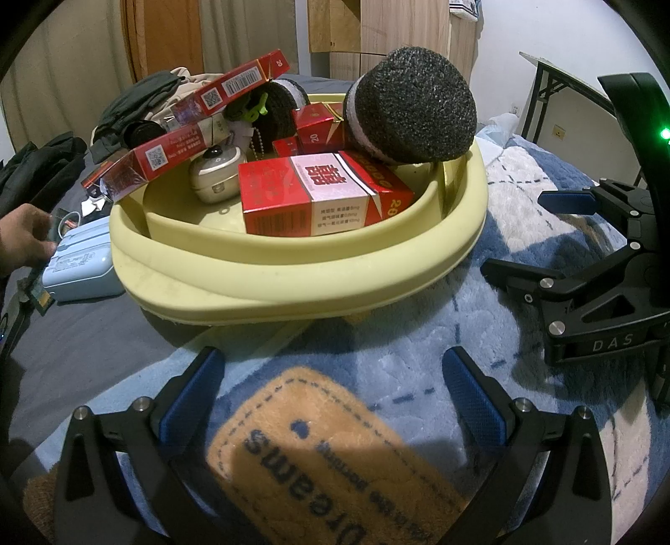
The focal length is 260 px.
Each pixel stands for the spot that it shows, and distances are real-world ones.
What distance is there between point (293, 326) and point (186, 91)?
19.38 inches

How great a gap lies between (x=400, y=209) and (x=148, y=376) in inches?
6.18

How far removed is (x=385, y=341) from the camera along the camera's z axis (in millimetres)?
107

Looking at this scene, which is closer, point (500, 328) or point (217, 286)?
point (217, 286)

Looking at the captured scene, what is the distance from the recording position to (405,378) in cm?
9.8

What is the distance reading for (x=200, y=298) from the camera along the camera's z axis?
3.14 inches

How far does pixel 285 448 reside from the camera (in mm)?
80

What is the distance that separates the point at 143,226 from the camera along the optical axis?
0.433ft

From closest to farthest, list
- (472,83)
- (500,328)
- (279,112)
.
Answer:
(500,328) → (279,112) → (472,83)

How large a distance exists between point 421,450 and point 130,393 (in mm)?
138

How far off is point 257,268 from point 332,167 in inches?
3.22

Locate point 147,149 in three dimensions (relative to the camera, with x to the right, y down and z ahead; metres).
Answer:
(-0.102, -0.070, 0.102)

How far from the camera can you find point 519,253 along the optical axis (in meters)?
0.125

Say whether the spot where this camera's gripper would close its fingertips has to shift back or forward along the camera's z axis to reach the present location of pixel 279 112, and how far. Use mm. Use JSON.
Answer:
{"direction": "forward", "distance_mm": 43}

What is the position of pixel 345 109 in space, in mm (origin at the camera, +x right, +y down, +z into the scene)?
(8, -100, 133)

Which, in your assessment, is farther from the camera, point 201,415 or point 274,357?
point 274,357

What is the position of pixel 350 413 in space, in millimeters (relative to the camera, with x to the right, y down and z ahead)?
(7, 53, 89)

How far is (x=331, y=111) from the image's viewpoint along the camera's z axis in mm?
151

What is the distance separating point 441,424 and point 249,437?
0.250ft

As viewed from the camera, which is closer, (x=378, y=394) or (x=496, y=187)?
(x=378, y=394)

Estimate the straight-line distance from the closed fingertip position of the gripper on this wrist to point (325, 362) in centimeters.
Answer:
3.0

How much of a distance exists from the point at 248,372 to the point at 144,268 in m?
0.063

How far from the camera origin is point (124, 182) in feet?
0.360

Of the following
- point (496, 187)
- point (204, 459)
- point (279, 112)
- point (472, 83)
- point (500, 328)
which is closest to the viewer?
point (204, 459)

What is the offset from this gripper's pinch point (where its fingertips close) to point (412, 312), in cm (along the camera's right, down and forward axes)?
(3.7, -1.8, -1.5)

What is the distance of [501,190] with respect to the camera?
14.2cm

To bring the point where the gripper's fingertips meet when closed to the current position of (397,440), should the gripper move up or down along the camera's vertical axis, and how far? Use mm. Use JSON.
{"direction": "down", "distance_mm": 28}
